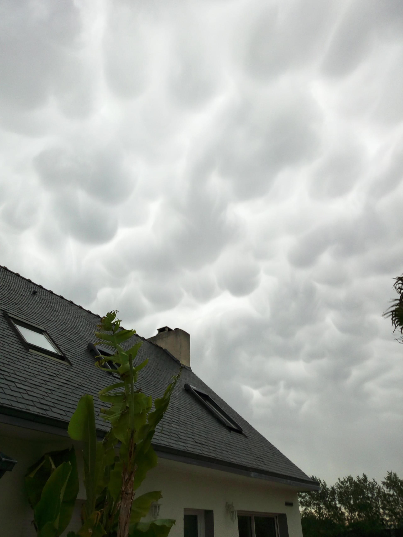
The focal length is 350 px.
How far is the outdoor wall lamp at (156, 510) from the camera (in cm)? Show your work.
Opposite edges: (156, 502), (154, 519)
Real span ≈ 29.4 cm
Span in pixels = √((156 - 154)² + (519 - 502)²) = 17 px
Depth = focal length × real span / span in pixels = 350 × 29.4 / 17 = 605.3 cm
